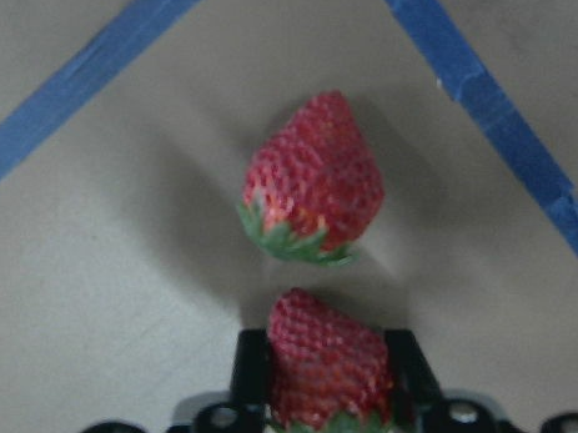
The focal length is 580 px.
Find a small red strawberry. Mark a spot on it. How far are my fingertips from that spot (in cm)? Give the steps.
Where the fingertips would meet: at (325, 366), depth ~ 16.0 cm
Small red strawberry: at (313, 194), depth ~ 12.0 cm
Ahead = object depth - fingertip depth = 12.0 - 16.0 = -4.0 cm
Right of the fingertips ~ -0.5 cm
Down from the fingertips ~ -5.0 cm
Straight-line distance = sqrt(ahead**2 + right**2 + down**2) = sqrt((-4.0)**2 + (-0.5)**2 + (-5.0)**2) = 6.4 cm
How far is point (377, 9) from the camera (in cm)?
13.8
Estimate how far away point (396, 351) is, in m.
0.144
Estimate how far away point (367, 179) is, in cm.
12.5
